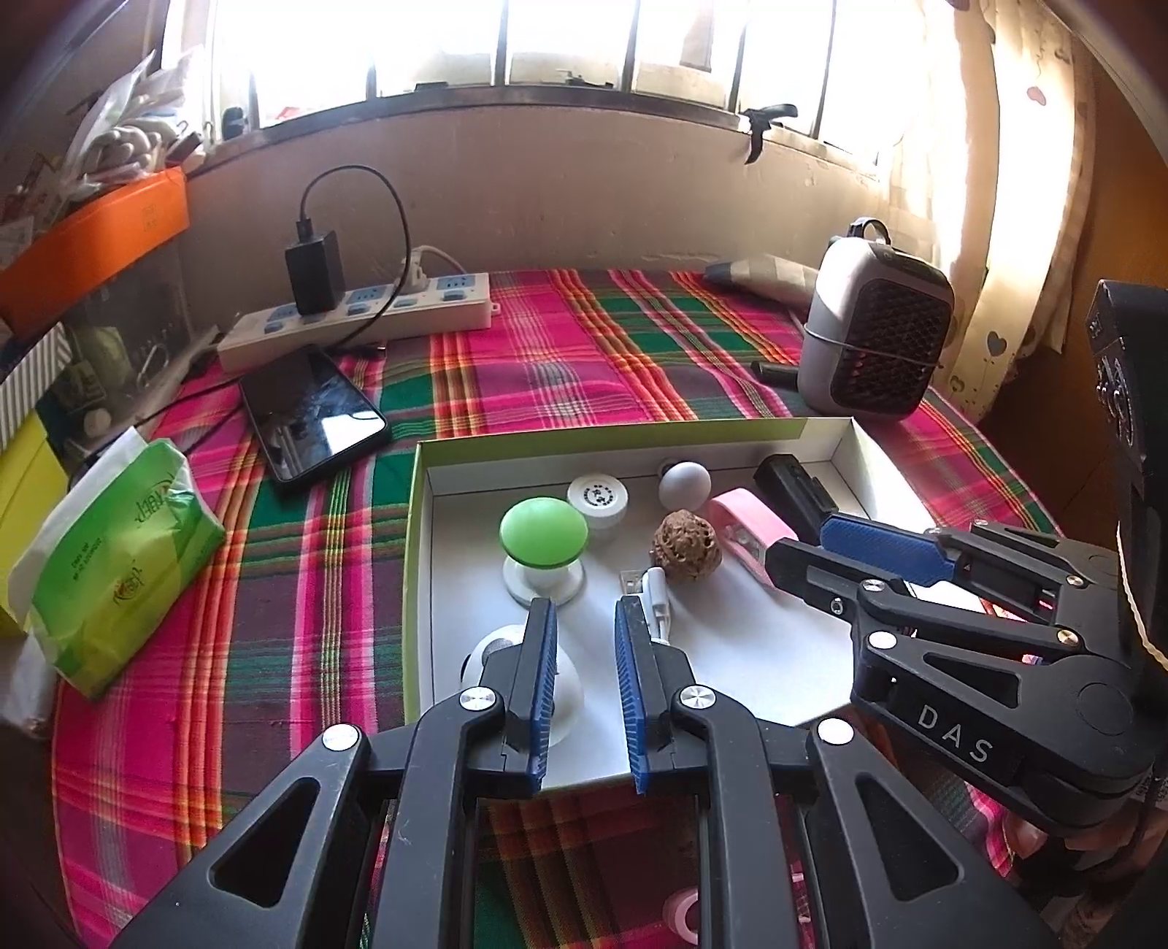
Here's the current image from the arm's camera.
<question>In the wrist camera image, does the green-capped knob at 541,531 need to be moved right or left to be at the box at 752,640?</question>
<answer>right</answer>
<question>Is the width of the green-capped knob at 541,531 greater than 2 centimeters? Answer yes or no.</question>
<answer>yes</answer>
